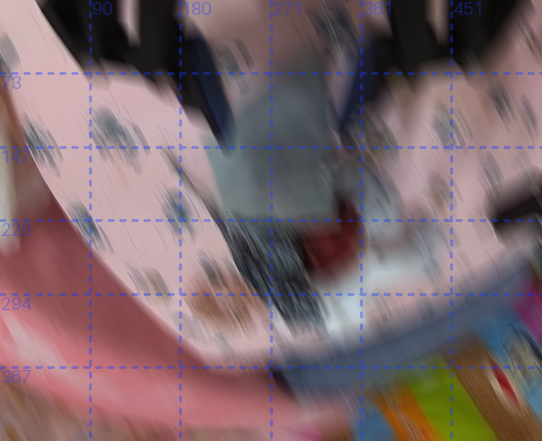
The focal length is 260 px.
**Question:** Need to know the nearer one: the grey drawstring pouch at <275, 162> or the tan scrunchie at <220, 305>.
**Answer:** The grey drawstring pouch.

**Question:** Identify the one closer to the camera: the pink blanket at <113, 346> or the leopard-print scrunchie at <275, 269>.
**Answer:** The leopard-print scrunchie.

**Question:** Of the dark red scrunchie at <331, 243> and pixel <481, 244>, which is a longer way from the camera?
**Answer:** Pixel <481, 244>.

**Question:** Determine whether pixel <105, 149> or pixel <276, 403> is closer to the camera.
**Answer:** Pixel <105, 149>.

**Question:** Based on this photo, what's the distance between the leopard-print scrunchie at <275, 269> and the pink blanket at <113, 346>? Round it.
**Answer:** 30 cm.

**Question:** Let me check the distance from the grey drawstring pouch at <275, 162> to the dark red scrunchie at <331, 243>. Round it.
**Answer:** 5 cm.

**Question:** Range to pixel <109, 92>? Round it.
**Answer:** 12 cm.

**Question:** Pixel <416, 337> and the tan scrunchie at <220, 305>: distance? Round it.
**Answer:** 46 cm.

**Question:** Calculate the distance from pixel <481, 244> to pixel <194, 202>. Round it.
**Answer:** 36 cm.

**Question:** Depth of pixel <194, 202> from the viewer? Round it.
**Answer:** 18 cm.

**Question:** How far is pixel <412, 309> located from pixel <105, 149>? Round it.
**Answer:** 42 cm.

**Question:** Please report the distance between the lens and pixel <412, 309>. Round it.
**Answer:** 34 cm.

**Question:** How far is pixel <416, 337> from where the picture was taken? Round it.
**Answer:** 47 cm.

